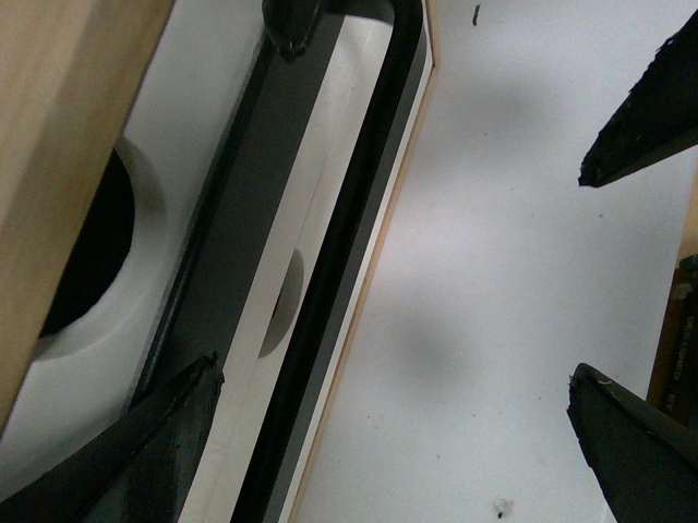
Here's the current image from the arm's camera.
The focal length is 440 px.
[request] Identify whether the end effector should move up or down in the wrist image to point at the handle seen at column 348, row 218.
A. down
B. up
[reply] B
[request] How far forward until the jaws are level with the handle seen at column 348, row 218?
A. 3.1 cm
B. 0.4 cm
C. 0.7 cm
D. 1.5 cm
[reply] A
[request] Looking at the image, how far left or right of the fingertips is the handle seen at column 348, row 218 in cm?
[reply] Left by 0.9 cm.
